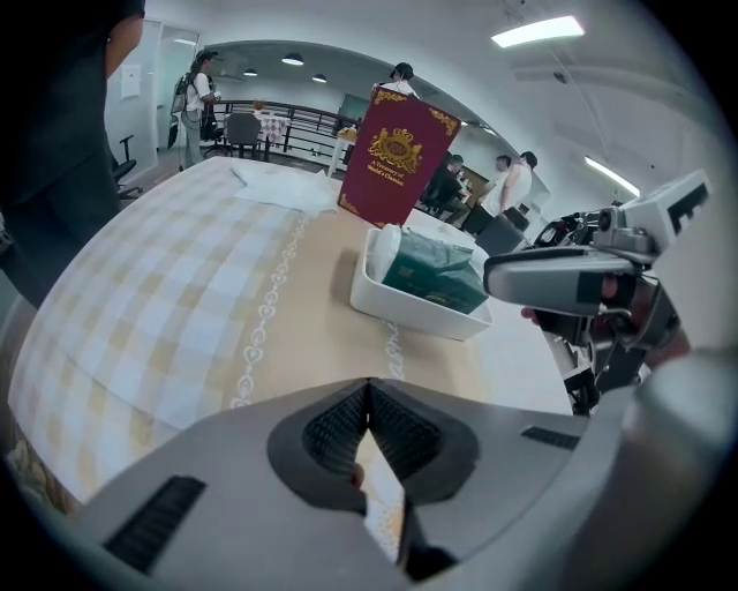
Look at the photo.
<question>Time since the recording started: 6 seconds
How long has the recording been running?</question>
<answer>6 seconds</answer>
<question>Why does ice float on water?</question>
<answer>Ice floats because it is less dense than liquid water.</answer>
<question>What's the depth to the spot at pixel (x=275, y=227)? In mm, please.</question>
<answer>267 millimetres</answer>
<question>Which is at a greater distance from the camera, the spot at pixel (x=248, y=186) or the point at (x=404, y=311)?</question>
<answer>the spot at pixel (x=248, y=186)</answer>
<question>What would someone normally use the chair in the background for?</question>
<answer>A chair is normally used for sitting on.</answer>
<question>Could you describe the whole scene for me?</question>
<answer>A gripper reaches over a table with a checked cloth, where a dark red book stands upright near a white container holding a green and white package. Another mechanical gripper is on the right. Several people, some chairs and a railing can be seen in the bright room behind.</answer>
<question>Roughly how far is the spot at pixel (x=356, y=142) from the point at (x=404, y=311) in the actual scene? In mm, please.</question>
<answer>348 millimetres</answer>
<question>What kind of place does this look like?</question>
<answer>An indoor office or workshop space.</answer>
